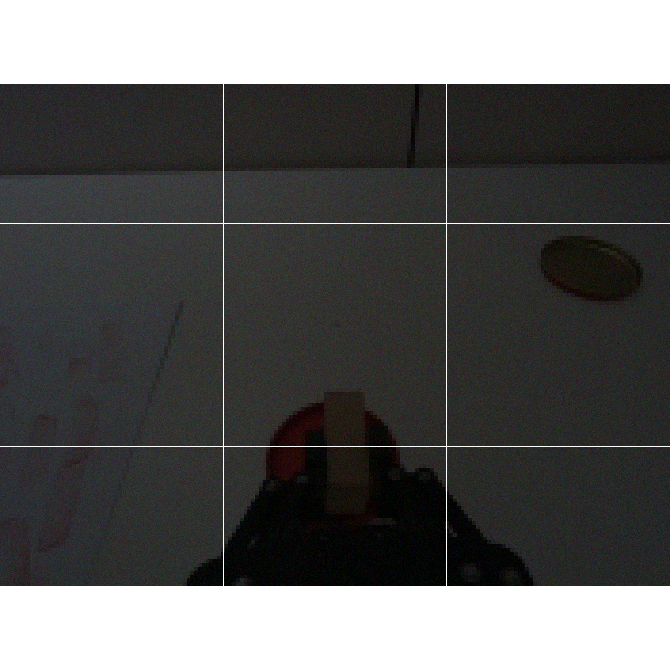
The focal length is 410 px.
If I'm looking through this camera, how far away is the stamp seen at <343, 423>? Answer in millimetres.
169 mm
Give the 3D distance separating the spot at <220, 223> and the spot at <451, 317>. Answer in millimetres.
204 mm
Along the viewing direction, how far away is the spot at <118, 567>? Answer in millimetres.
178 mm
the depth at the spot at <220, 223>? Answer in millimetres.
343 mm
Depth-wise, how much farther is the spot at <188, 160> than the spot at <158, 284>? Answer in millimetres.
104 mm
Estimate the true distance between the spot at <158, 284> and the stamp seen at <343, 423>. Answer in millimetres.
199 mm
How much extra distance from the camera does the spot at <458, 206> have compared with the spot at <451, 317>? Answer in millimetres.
77 mm
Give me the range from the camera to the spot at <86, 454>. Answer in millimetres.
215 mm
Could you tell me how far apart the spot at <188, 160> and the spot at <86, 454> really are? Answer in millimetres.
301 mm
